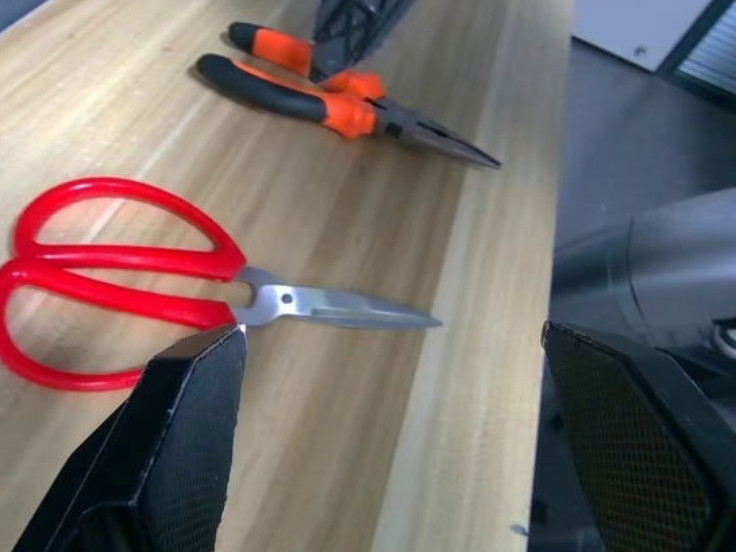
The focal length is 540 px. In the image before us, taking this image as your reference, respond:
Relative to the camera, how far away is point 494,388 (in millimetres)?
208

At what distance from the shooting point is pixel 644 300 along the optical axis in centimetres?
38.1

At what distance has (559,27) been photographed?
403 mm

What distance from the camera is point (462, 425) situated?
0.637ft

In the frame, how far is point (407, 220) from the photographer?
24.5 cm

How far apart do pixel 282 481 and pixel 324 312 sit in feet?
0.211

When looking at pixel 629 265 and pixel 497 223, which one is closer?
pixel 497 223

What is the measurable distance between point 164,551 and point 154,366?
0.025 m

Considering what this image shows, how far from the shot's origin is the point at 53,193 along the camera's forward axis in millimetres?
195

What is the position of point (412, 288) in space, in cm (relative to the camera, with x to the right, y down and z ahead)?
(1.8, 0.5, 22.4)

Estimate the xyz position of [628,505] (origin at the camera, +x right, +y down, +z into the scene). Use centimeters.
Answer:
(3.6, 3.2, 7.3)

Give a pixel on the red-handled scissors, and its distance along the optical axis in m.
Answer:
[119,282], 0.190 m

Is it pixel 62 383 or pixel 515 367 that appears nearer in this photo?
pixel 62 383

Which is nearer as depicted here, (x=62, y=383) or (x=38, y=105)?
(x=62, y=383)

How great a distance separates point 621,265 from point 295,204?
0.267 m

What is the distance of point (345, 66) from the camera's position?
270 millimetres

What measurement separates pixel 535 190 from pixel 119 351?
0.217 metres

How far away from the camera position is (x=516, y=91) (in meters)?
0.334
